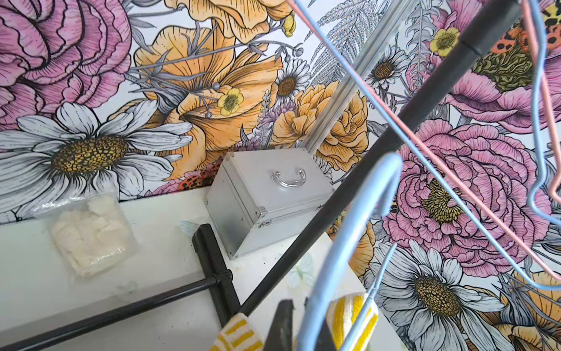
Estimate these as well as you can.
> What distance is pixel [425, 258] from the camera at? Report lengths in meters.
0.673 m
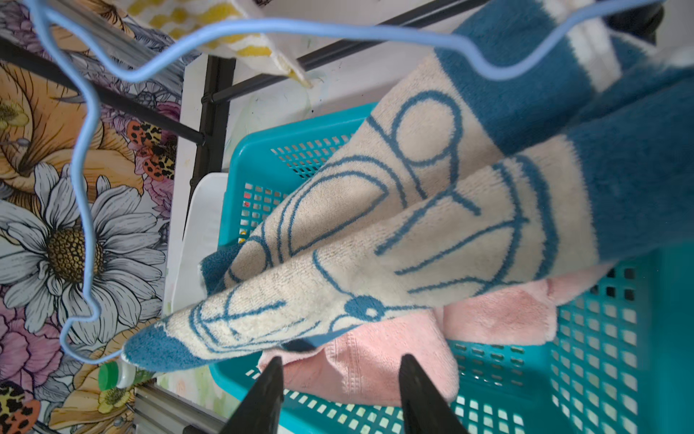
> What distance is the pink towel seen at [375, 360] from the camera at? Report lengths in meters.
0.233 m
